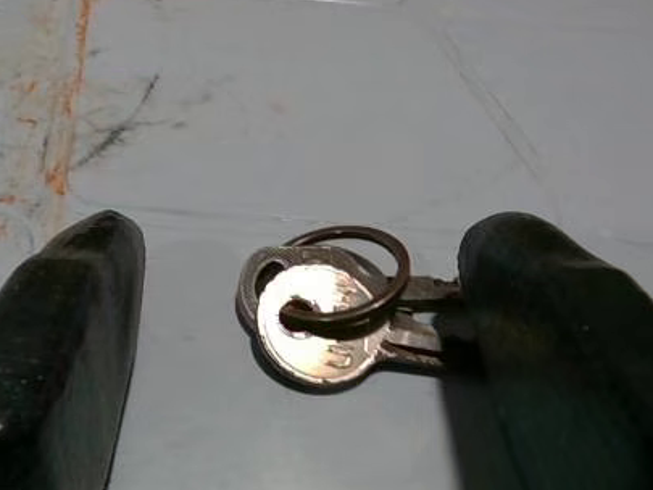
Pixel [221, 331] is how far from the camera? Roughly is fine. -> Roughly 11 cm from the viewpoint.
I'm trying to tell which is farther from the camera, pixel [231, 427] or pixel [74, 311]. -> Pixel [231, 427], I'd say.
Does the keys located at [328, 308] lie farther from the camera than pixel [115, 155]? -> No.
From the camera's point of view, is pixel [332, 124] more than 8 cm away? -> Yes.
Camera-to-pixel [589, 144] range? Roughly is fine. -> About 17 cm.
